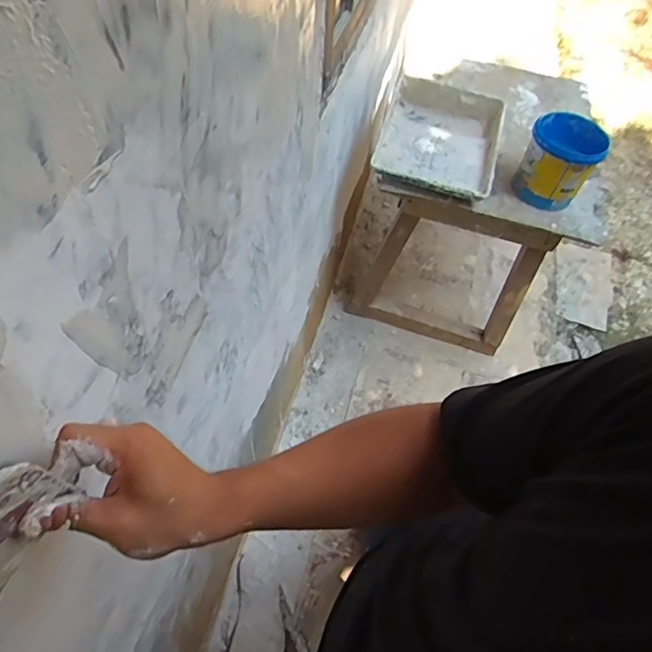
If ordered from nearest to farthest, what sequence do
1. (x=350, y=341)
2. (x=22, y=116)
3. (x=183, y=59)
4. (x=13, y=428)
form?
(x=22, y=116) < (x=13, y=428) < (x=183, y=59) < (x=350, y=341)

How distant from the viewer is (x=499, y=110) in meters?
1.359

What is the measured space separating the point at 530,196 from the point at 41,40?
3.830ft

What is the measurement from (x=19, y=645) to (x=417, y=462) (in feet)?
0.983

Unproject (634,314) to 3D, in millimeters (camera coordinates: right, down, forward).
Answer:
(1175, -44, 1996)

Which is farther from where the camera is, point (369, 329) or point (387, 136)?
point (369, 329)

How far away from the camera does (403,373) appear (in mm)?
1561

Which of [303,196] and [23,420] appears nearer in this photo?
[23,420]

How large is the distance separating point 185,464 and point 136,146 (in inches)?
8.51

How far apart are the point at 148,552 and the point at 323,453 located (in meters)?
0.125

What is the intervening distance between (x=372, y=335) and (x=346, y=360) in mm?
126

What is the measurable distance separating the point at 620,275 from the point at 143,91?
2203 millimetres

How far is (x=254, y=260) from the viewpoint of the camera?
739mm

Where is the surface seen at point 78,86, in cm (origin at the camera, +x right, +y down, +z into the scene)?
(-13.5, -13.0, 28.5)

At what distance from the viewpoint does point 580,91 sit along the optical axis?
1.624 m

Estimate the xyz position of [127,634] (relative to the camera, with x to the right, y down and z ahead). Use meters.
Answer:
(-0.230, 0.357, 0.606)

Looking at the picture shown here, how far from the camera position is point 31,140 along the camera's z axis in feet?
0.861

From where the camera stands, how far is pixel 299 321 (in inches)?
48.68

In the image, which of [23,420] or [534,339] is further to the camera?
[534,339]

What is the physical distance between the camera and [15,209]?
0.863 ft

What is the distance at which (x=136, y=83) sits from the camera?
13.36 inches

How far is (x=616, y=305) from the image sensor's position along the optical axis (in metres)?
2.015

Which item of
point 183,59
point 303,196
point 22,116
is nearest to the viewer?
point 22,116
